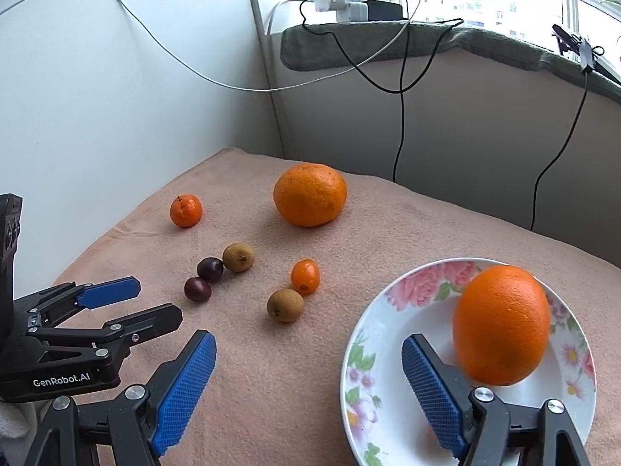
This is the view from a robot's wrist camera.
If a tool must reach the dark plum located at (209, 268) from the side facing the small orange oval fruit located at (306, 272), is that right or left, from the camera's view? right
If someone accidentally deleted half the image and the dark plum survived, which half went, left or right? right
